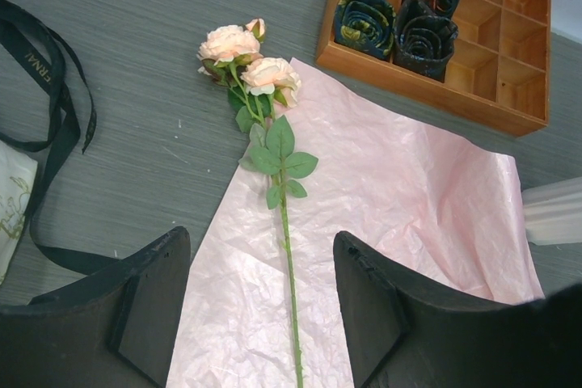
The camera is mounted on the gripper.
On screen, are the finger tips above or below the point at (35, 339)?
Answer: The finger tips appear above the point at (35, 339) in the image.
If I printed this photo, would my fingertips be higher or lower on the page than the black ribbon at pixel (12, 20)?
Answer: The fingertips are lower in the photo.
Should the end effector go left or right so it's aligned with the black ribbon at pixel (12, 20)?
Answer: I'd say left.
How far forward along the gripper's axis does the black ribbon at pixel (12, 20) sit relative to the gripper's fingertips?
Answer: It's 32 centimetres.
